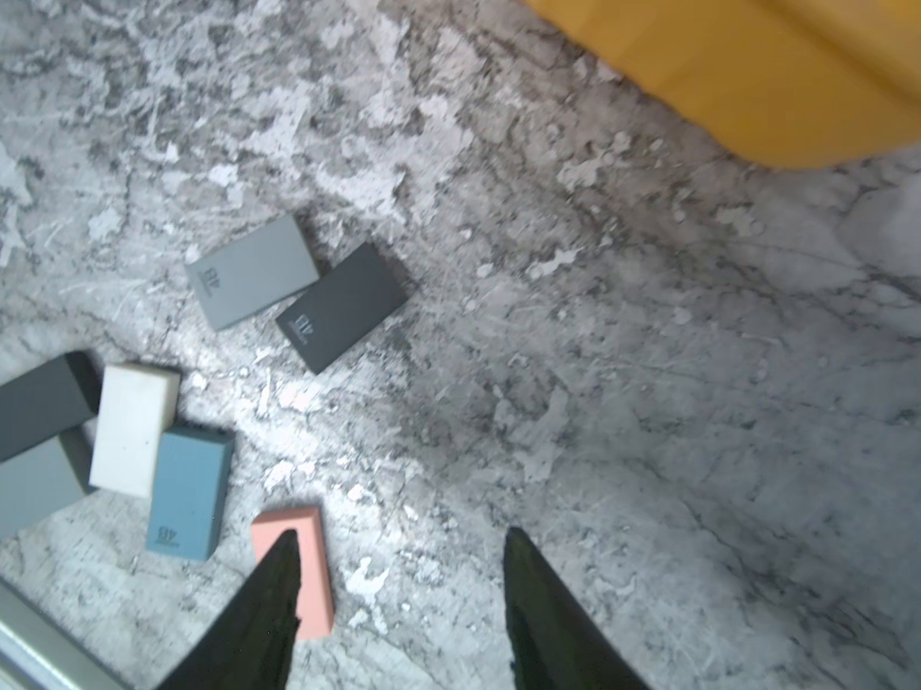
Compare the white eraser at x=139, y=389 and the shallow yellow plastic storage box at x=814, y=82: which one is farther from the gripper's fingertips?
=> The shallow yellow plastic storage box.
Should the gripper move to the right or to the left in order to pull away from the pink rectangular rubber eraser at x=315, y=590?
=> Right.
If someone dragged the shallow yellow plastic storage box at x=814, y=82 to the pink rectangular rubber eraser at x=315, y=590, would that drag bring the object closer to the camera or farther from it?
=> Farther.
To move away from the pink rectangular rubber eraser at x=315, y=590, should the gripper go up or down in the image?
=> Up.
